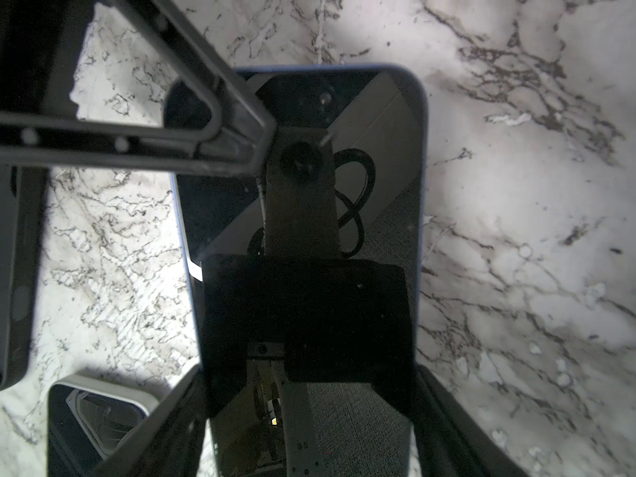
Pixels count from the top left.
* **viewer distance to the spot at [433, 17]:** 10.9 centimetres
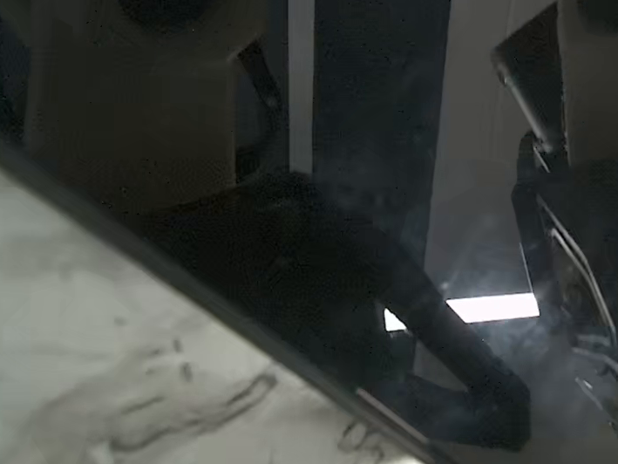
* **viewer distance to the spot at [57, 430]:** 8.2 centimetres
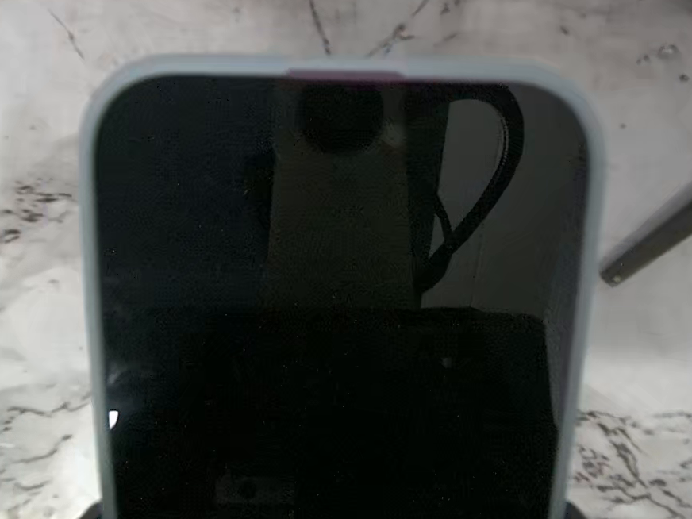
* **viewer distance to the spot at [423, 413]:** 8.1 centimetres
